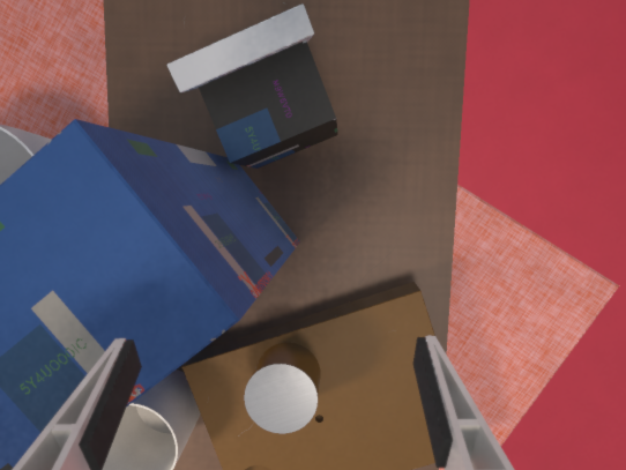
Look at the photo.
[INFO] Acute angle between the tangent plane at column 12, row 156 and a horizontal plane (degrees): 84°
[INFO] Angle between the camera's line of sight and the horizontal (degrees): 83°
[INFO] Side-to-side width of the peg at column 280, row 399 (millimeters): 47 millimetres
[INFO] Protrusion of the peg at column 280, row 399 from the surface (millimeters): 43 millimetres
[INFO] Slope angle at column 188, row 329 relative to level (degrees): 0°
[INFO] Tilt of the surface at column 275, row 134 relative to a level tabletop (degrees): 1°
